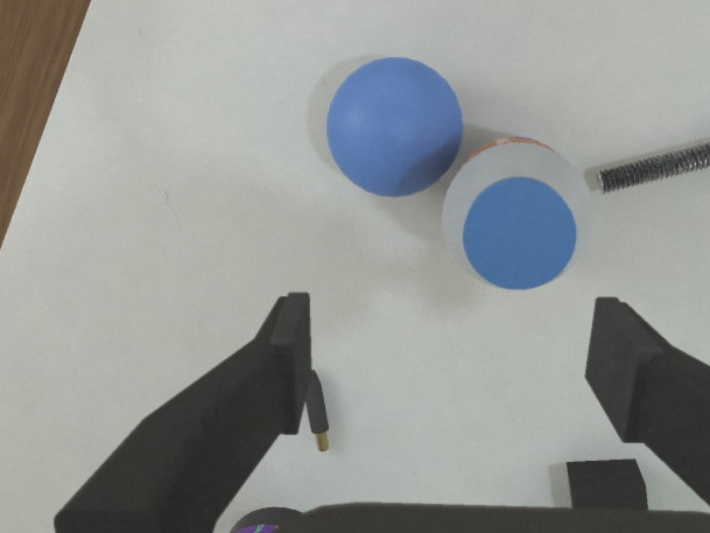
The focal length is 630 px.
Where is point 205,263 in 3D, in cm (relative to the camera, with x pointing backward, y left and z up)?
(-30.5, 7.2, 0.2)

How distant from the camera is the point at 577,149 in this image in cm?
25.6

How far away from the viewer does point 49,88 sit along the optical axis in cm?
120.3

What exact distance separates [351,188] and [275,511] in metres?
0.17

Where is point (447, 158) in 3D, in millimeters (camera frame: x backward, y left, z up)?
(-232, -34, 40)

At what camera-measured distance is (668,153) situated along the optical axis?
0.24m

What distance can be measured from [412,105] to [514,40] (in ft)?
0.21

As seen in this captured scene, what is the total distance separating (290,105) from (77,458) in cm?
22.9

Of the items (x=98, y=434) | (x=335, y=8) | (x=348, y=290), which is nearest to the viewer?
(x=335, y=8)

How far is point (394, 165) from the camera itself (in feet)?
0.74

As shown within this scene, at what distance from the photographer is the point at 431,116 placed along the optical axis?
22.1cm

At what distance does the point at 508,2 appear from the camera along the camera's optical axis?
25.0cm

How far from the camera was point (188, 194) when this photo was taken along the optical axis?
0.980ft

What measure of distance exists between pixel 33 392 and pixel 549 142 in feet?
0.97

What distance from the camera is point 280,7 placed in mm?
269

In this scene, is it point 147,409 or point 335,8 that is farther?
point 147,409

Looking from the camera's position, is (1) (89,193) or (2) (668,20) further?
(1) (89,193)
